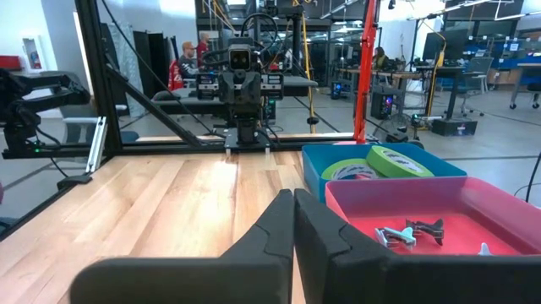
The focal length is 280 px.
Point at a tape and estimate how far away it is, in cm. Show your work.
Location: (352, 168)
Endpoints: (324, 169), (371, 168)
Span in the image = sqrt((371 - 324)^2 + (169 - 168)^2) = 47 px
Physical span ≈ 8.7 cm
Distance = focal length * physical span / span in the image = 280 * 8.7 / 47 = 51.8 cm
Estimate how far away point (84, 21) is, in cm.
61.8
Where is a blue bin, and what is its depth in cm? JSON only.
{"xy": [322, 155], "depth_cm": 59.6}
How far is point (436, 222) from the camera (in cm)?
39.0
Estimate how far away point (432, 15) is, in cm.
499.5
